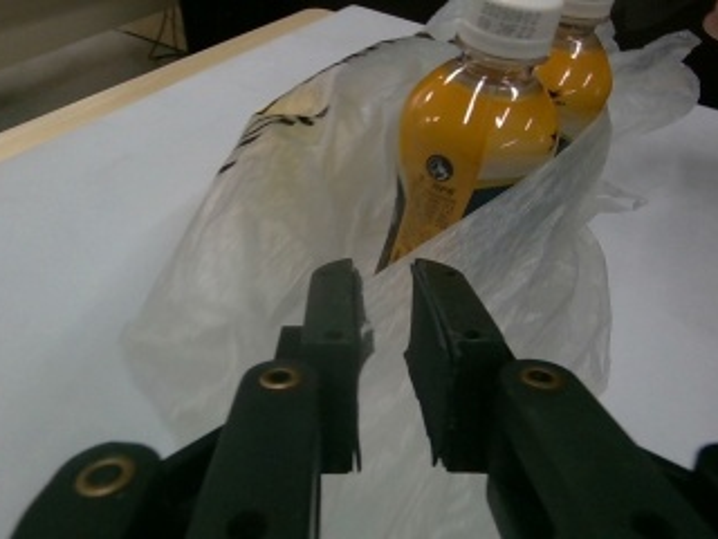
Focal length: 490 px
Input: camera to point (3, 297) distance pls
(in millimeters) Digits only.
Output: 255
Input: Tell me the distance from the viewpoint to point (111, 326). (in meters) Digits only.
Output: 0.250
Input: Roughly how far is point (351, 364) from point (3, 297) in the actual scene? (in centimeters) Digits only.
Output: 26.3
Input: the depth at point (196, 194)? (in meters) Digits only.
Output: 0.331
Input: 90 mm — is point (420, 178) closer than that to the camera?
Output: no
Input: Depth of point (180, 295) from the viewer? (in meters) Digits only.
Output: 0.262
